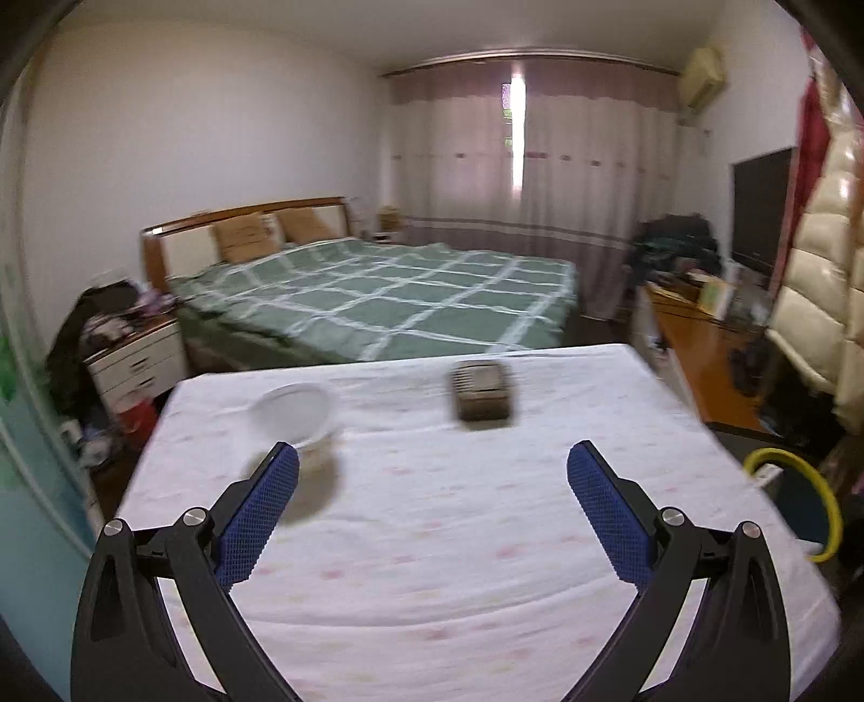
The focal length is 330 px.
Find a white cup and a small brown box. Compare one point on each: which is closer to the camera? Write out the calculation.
White cup: pixel (292, 416), depth ≈ 28.8 cm
Small brown box: pixel (482, 392), depth ≈ 33.8 cm
Compare the depths: 28.8 < 33.8
Closer: white cup
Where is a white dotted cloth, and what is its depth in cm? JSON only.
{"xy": [459, 540], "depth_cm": 21.3}
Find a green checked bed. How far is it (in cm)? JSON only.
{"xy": [389, 292], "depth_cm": 142.9}
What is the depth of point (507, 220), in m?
2.89
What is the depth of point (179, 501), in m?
0.22
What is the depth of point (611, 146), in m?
2.17
